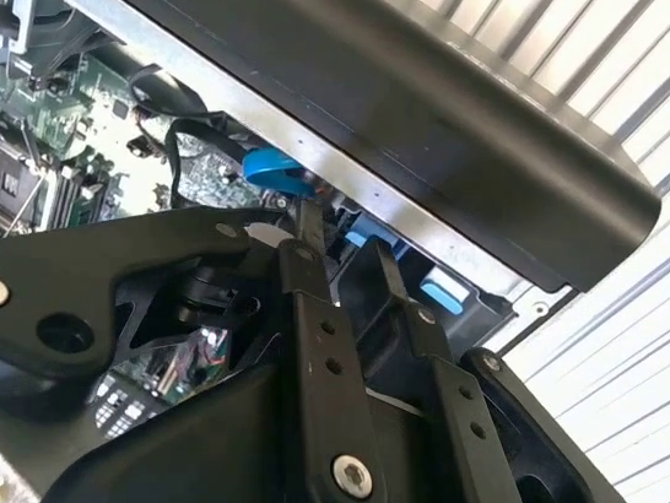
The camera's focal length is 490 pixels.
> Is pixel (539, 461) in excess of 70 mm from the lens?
Yep
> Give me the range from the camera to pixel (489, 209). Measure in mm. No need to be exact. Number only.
140
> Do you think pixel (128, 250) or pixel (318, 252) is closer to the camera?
pixel (128, 250)
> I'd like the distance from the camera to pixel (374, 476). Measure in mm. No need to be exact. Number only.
67
